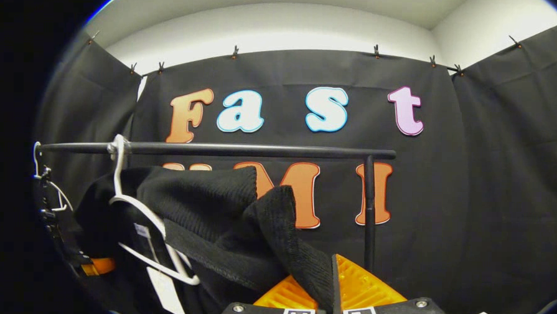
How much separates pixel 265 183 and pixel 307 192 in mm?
191

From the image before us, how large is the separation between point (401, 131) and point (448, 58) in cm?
132.4

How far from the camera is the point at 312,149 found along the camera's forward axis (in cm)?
29.6

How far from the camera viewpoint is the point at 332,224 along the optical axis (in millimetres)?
795

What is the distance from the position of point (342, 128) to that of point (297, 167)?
30.8cm

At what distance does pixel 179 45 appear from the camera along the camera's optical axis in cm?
122.1

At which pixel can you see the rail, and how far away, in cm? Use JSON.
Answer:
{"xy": [223, 149], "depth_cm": 27.1}

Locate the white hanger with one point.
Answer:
(142, 213)

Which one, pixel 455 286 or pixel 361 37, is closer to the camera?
pixel 455 286

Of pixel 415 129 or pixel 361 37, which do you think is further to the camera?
pixel 361 37

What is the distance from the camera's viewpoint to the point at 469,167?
73.5 centimetres

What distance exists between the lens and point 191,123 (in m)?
1.027

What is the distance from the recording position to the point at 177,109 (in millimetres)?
1059

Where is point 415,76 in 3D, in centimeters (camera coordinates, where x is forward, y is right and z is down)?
(92.6, 81.9, -59.7)

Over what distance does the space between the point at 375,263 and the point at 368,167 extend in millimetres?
751

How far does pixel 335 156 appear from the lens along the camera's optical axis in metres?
0.305

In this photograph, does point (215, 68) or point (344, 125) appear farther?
point (215, 68)

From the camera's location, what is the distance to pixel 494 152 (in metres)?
0.574

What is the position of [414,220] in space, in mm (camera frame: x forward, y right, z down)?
(742, 635, 356)
